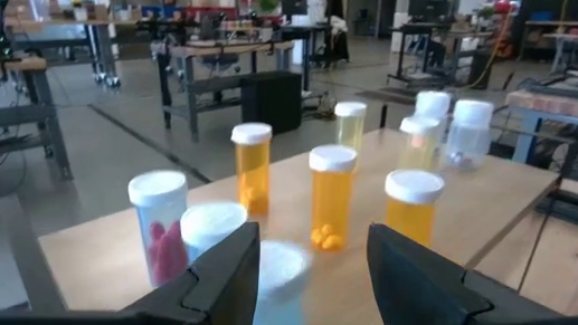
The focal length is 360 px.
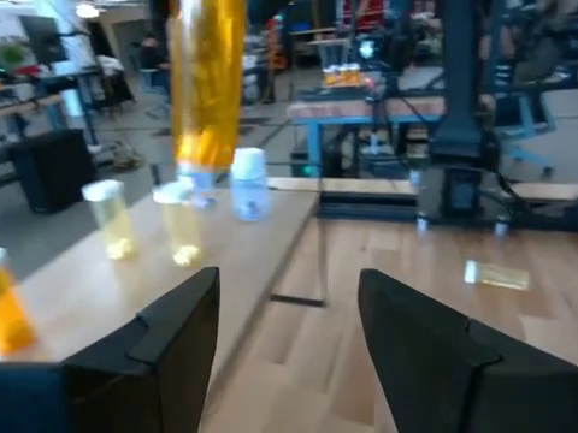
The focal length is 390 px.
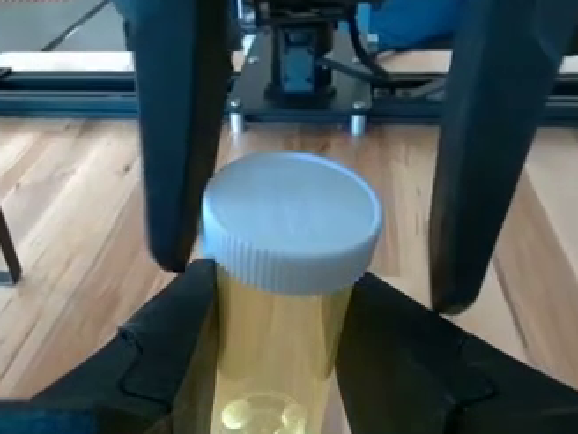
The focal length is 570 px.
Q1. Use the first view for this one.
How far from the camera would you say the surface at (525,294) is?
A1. 0.40 meters

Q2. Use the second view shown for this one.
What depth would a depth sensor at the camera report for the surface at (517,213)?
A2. 0.60 meters

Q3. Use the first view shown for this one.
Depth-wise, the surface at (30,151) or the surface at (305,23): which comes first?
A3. The surface at (30,151)

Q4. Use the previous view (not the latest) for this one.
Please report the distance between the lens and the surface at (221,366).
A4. 0.21 meters

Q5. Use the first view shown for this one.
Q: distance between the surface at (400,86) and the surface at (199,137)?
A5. 2.99 meters

